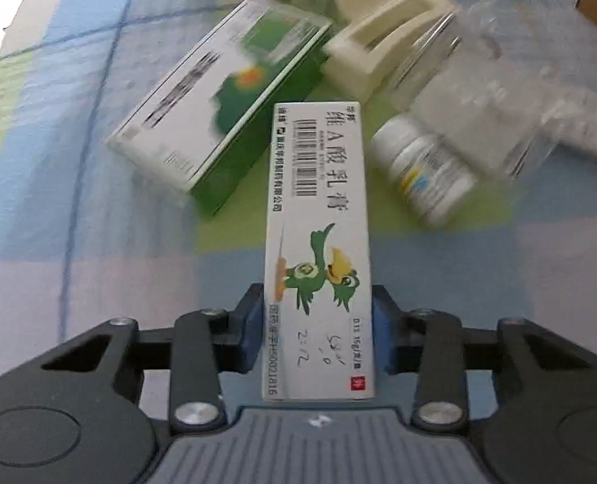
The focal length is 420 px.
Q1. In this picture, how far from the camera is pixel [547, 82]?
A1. 18.7 cm

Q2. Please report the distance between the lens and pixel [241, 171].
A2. 19.3 cm

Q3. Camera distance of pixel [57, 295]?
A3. 18.6 cm

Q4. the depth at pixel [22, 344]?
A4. 17.8 cm

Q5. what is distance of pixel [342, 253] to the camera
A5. 14.4 cm

